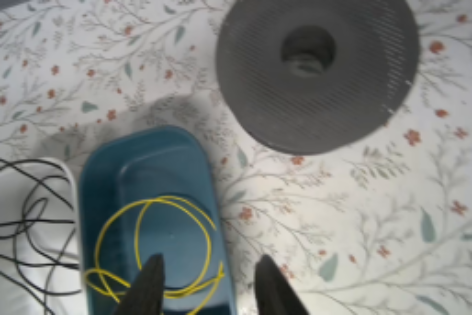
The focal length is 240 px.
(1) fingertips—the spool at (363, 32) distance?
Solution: 25.9 cm away.
